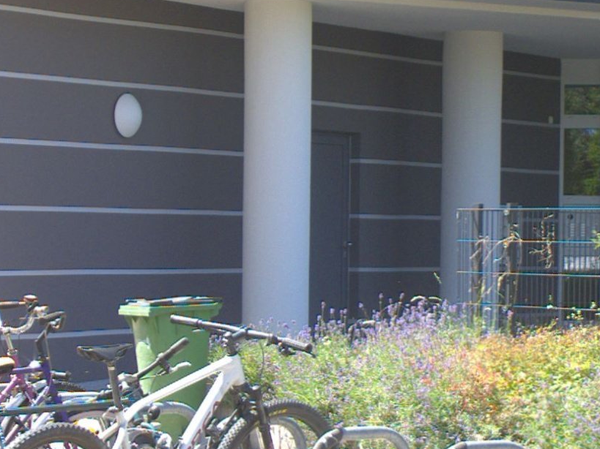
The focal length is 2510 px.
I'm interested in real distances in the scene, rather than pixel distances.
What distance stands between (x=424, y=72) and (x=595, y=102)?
315 inches

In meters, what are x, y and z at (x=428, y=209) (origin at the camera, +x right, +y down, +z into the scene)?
(1.25, -0.14, 24.51)

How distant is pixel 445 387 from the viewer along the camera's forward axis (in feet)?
45.5

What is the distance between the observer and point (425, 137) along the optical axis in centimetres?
2444

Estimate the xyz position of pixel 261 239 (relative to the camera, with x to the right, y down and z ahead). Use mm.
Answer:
(-340, 128, 21991)

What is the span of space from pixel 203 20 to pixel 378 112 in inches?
118

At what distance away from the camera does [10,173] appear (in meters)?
19.1

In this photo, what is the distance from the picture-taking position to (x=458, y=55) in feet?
82.1

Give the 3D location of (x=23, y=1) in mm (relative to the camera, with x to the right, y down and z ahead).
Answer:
(-2114, -1707, 19203)

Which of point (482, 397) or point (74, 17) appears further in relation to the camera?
point (74, 17)

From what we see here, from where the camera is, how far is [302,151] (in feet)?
68.4

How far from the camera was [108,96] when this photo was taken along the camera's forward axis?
20.1 meters

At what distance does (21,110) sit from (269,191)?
268 centimetres

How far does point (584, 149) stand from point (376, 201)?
4.29 metres

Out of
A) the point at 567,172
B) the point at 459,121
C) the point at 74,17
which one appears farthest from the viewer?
the point at 567,172

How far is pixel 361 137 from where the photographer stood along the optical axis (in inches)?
930

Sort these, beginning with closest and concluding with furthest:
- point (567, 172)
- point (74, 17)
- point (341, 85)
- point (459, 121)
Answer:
1. point (74, 17)
2. point (341, 85)
3. point (459, 121)
4. point (567, 172)

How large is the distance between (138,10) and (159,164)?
1269 millimetres

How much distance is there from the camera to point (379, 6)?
884 inches

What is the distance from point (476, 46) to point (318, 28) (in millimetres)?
3304

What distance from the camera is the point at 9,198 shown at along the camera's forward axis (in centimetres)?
1905

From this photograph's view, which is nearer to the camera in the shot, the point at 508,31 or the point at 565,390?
the point at 565,390
